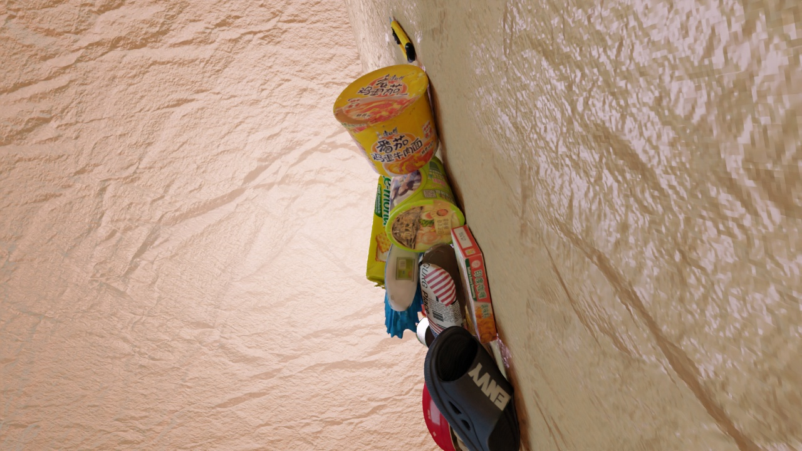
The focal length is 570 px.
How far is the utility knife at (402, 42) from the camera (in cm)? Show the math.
Edges: (391, 20), (415, 60)
Actual size across the view ≈ 7.3 cm
Apparent size = √((415 - 391)² + (60 - 20)²) = 47 px
Depth = focal length · actual size / apparent size = 570 · 7.3 / 47 = 88.5 cm
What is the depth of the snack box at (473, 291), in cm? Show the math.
Edges: (463, 225), (488, 343)
Actual size across the view ≈ 16.8 cm
Apparent size = √((488 - 463)² + (343 - 225)²) = 121 px
Depth = focal length · actual size / apparent size = 570 · 16.8 / 121 = 79.1 cm
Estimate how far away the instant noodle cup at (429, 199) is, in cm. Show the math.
Edges: (393, 177), (425, 251)
Actual size across the view ≈ 11.8 cm
Apparent size = √((425 - 393)² + (251 - 177)²) = 81 px
Depth = focal length · actual size / apparent size = 570 · 11.8 / 81 = 83.0 cm
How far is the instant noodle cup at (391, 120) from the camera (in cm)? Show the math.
Edges: (387, 66), (386, 176)
Actual size across the view ≈ 15.6 cm
Apparent size = √((387 - 386)² + (176 - 66)²) = 110 px
Depth = focal length · actual size / apparent size = 570 · 15.6 / 110 = 80.8 cm
